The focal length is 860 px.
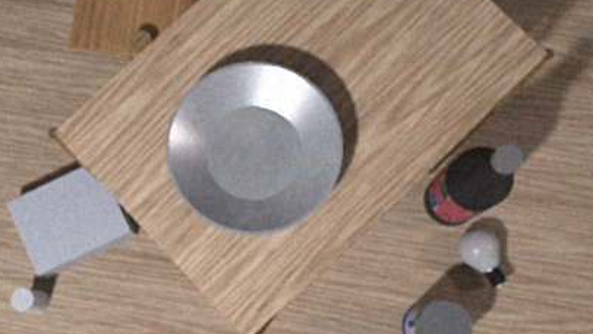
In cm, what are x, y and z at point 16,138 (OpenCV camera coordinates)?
(-41.8, -4.4, 125.1)

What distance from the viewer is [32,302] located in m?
1.120

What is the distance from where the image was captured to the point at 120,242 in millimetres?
1217

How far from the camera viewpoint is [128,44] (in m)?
1.075

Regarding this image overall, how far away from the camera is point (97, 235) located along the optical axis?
3.840 feet

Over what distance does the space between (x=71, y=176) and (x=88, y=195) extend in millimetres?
38

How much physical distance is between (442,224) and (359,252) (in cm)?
12.5

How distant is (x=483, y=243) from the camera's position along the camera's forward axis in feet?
3.904

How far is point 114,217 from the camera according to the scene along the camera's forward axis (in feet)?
3.858

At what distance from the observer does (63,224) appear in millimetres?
1171

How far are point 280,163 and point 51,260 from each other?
1.854ft

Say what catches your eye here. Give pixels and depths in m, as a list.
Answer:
- plate (254, 148): 0.721 m
- bulb (482, 254): 1.189 m
- bottle (472, 183): 1.039 m
- cylinder (30, 301): 1.119 m

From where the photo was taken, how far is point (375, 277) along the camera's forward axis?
48.43 inches

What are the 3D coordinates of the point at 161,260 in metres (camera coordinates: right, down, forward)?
(-0.195, 0.135, 1.224)
